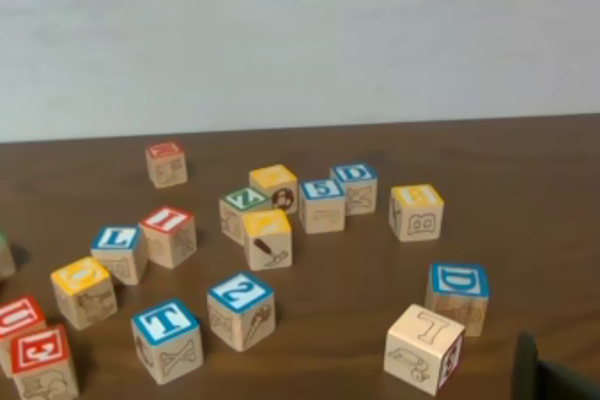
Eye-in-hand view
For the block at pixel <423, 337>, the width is thirty-nine millimetres.
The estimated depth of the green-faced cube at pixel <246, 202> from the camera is four hundred twenty-nine millimetres.
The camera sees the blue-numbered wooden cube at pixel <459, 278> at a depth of three hundred thirty-six millimetres.
